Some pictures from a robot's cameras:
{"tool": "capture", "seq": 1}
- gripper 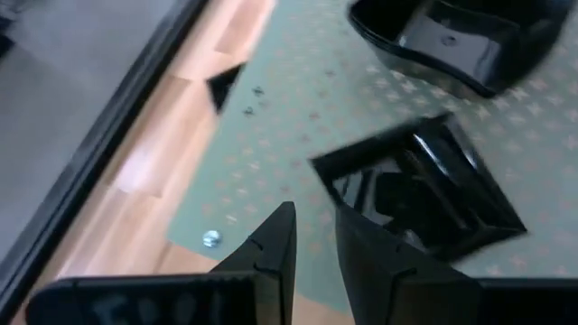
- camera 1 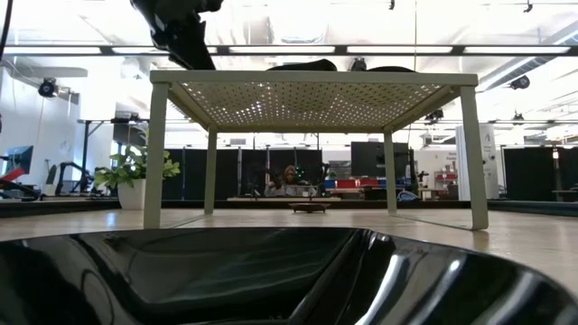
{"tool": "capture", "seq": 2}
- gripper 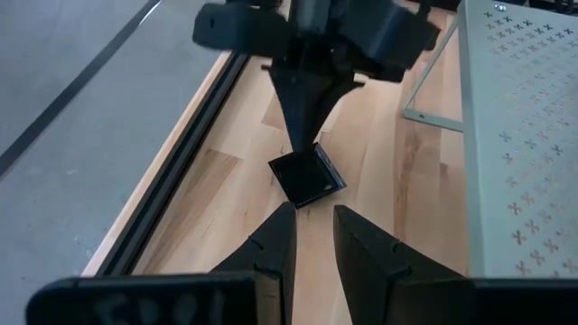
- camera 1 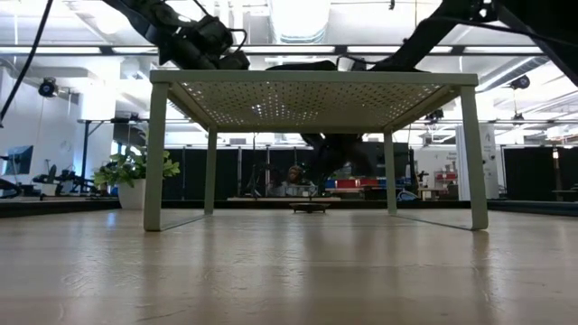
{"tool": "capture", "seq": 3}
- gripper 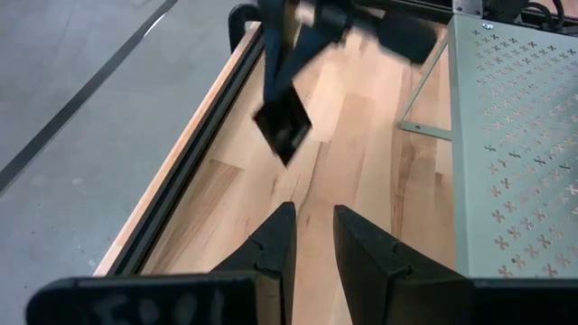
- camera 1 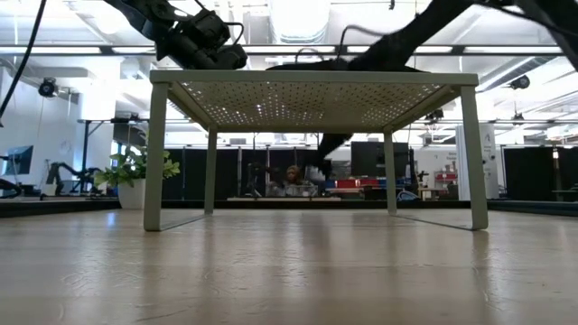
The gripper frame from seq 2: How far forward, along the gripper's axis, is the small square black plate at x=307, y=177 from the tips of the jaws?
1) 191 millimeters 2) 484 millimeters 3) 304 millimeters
1) 191 millimeters
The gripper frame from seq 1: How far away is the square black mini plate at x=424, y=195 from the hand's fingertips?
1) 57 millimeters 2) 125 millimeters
1) 57 millimeters
